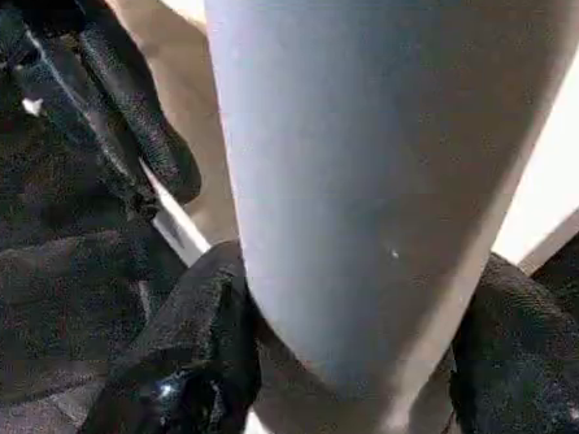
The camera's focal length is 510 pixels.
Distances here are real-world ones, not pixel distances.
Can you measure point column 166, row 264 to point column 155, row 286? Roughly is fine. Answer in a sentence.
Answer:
The 3D distance between point column 166, row 264 and point column 155, row 286 comes to 1 cm.
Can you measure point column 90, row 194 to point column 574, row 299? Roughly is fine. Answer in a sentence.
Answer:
The 3D distance between point column 90, row 194 and point column 574, row 299 comes to 21 cm.
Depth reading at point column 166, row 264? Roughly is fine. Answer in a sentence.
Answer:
The distance between the lens and point column 166, row 264 is 21 cm.
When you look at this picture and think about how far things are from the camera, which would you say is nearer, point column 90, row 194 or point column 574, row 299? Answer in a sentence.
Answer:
Of point column 90, row 194 and point column 574, row 299, the camera is closer to point column 574, row 299.
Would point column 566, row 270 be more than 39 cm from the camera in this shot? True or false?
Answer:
False
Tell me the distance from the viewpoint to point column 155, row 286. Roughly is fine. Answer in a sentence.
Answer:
The z-distance from the camera to point column 155, row 286 is 20 cm.
